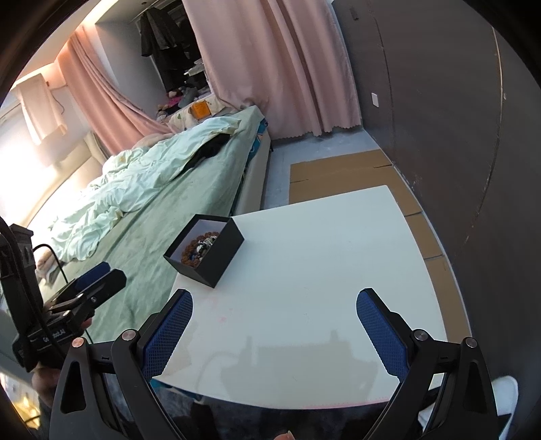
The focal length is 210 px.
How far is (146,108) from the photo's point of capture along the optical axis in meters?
1.615

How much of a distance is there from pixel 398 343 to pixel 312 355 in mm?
184

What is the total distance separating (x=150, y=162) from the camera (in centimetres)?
107.5

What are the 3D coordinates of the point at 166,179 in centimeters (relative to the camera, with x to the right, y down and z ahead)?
(-44.0, -21.6, 75.4)

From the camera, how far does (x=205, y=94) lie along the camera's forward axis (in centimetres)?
157.1

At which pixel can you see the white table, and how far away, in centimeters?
(321,270), 29.3 centimeters

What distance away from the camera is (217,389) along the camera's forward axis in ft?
0.684

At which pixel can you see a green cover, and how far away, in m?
[152, 203], 0.685 m

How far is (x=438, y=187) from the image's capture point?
23.94 inches

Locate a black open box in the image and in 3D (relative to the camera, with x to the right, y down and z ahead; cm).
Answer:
[216, 261], at (-9.4, 4.6, 33.2)

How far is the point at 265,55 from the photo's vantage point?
1.081 metres

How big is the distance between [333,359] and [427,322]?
0.403 feet

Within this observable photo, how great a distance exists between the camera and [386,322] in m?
0.075

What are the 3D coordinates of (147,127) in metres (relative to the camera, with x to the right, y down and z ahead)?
(-1.186, -0.989, 1.514)

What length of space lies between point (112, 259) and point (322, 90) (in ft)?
5.311

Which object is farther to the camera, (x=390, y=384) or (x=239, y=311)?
(x=239, y=311)

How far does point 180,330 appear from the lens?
8.8 centimetres

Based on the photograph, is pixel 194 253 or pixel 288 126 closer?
pixel 194 253

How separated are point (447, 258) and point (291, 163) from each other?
3.789ft

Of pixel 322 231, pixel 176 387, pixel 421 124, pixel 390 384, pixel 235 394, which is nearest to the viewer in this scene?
pixel 390 384
